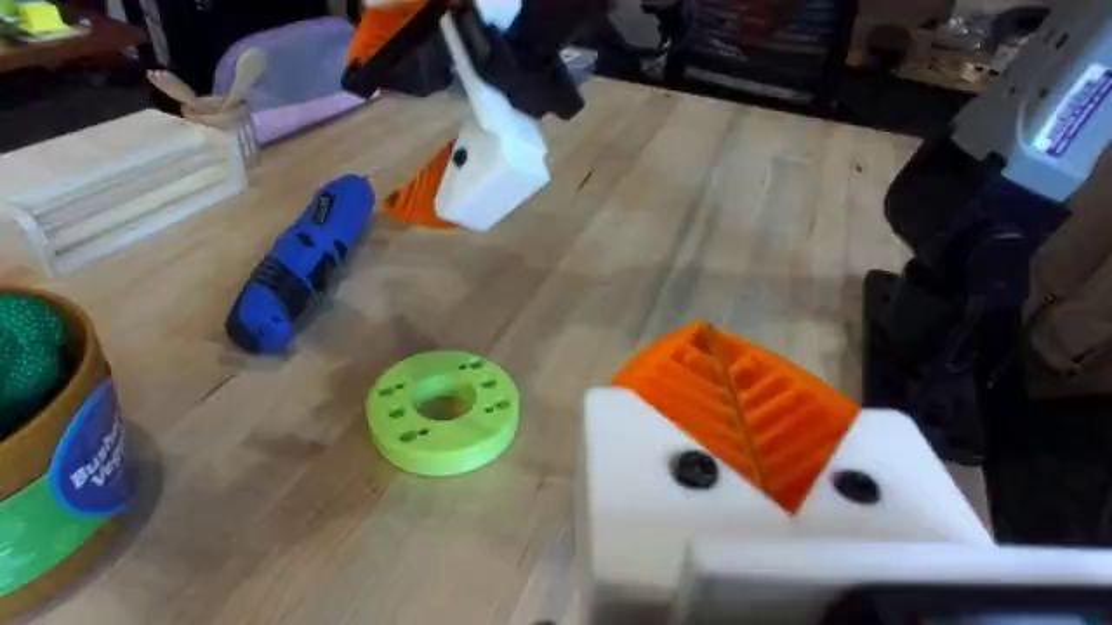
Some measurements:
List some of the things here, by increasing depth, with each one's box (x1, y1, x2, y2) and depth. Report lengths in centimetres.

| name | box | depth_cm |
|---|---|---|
| brown plant pot | [0, 286, 120, 620] | 23.6 |
| lime green plastic ring | [0, 476, 108, 597] | 25.5 |
| lime green plastic ring | [367, 351, 520, 476] | 38.0 |
| blue electric screwdriver | [226, 175, 375, 354] | 43.7 |
| white wooden box | [0, 109, 247, 274] | 47.7 |
| wooden spoon | [146, 69, 203, 108] | 56.7 |
| wooden spoon | [221, 47, 268, 111] | 60.9 |

